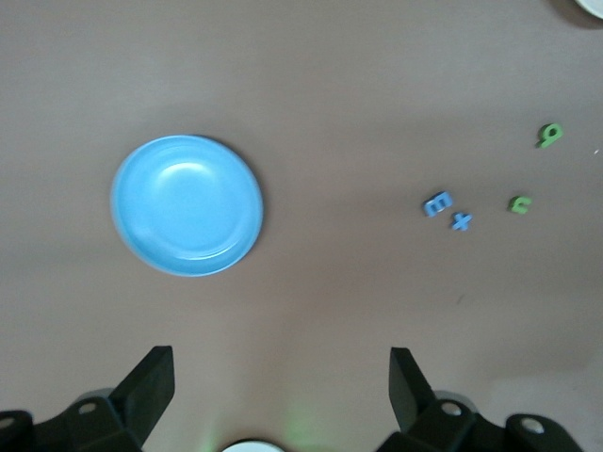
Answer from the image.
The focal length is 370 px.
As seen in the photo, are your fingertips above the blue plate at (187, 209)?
No
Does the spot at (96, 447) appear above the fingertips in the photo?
No
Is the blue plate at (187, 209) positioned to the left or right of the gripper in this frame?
Left
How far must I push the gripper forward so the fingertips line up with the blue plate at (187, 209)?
Approximately 14 inches
